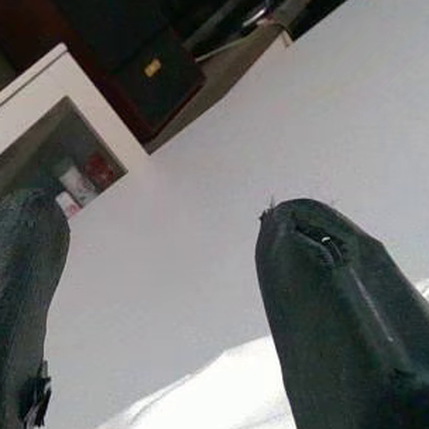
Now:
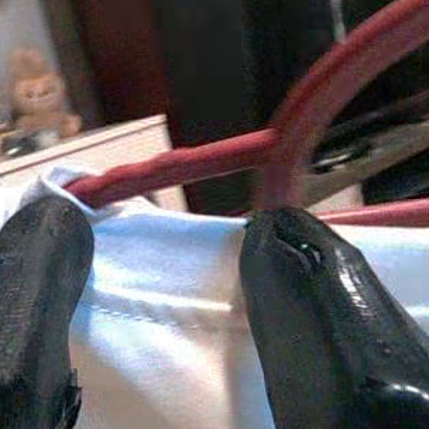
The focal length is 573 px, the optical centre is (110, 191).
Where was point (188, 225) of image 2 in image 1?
moved
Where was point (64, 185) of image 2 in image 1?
moved
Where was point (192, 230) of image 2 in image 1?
moved
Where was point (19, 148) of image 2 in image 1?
out of view
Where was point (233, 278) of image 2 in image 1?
moved
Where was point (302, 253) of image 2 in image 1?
on the gripper
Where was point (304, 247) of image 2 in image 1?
on the gripper
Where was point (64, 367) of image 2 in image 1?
on the gripper
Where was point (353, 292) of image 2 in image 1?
on the gripper
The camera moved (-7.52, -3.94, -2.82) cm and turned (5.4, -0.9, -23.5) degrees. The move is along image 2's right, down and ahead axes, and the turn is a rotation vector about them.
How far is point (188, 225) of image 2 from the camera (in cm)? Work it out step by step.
Same point in image 1: it moved, so can't triangulate
Depth by eye ≈ 10.7 cm
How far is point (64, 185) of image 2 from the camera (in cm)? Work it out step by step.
Same point in image 1: it moved, so can't triangulate
Depth by eye ≈ 10.8 cm
